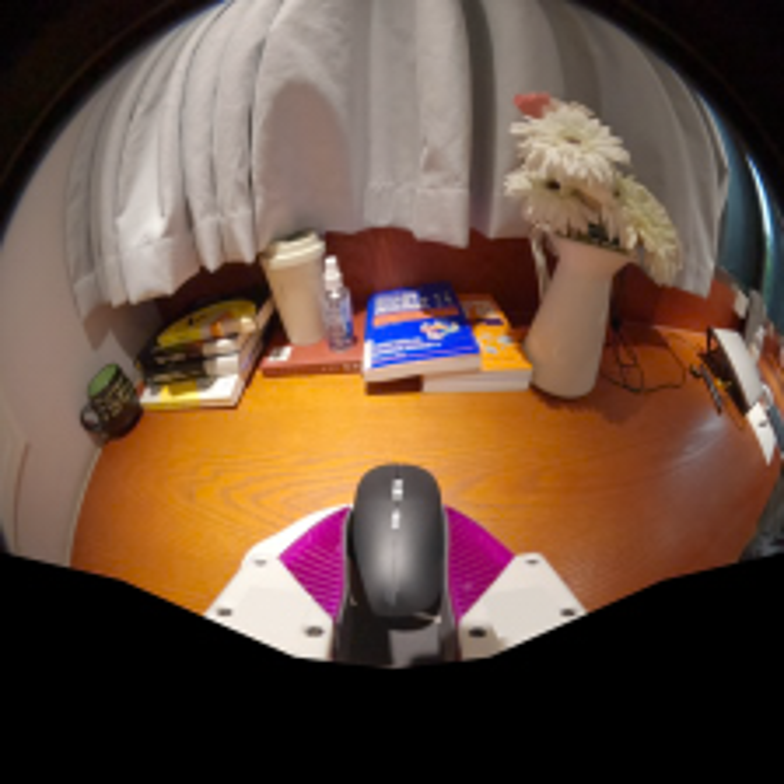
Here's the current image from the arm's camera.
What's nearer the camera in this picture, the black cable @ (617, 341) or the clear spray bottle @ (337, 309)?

the clear spray bottle

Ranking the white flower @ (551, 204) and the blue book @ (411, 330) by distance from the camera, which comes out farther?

the blue book

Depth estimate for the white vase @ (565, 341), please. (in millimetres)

roughly 343 millimeters

